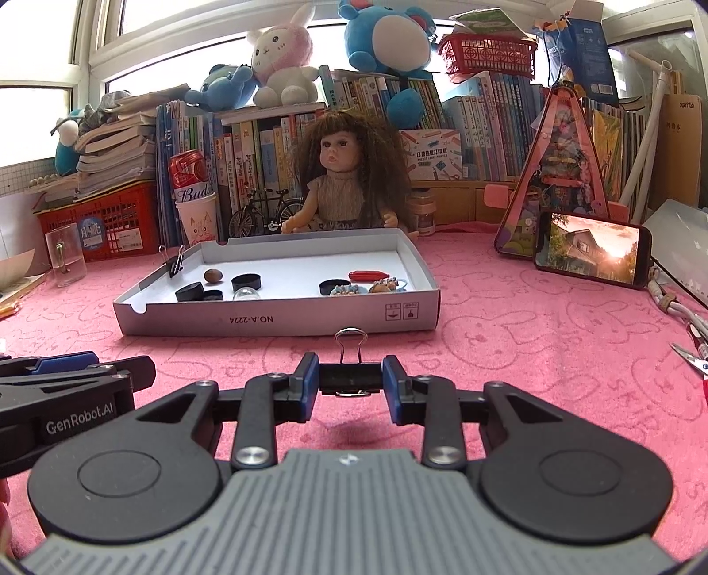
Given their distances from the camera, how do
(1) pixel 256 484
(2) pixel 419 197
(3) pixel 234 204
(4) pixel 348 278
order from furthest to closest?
(3) pixel 234 204 → (2) pixel 419 197 → (4) pixel 348 278 → (1) pixel 256 484

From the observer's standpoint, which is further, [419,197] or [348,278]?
[419,197]

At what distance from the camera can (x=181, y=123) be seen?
1.756ft

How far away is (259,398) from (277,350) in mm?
174

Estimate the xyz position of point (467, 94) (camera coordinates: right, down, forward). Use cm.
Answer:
(24.4, -38.8, 57.5)

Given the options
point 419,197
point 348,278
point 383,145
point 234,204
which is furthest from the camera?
point 234,204

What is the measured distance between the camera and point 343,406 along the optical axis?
192 mm

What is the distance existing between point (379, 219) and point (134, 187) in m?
0.484

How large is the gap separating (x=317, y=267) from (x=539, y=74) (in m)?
0.691

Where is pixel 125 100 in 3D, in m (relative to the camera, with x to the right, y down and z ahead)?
(-0.493, -0.399, 0.515)

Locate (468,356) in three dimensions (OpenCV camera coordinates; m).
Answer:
(0.088, 0.056, 0.231)

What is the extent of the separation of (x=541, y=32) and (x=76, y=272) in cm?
113.1

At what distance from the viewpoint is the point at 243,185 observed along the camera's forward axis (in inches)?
24.18

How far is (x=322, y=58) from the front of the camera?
627mm

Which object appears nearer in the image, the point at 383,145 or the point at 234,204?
the point at 383,145

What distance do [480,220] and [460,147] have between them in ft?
0.477

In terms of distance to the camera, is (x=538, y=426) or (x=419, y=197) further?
(x=419, y=197)

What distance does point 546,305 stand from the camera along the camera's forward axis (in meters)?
0.291

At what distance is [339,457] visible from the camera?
0.057 m

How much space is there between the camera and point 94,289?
409 millimetres

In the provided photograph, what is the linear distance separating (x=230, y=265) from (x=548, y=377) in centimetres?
42.2

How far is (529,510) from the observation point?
3.8 centimetres

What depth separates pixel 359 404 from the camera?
19.4 cm
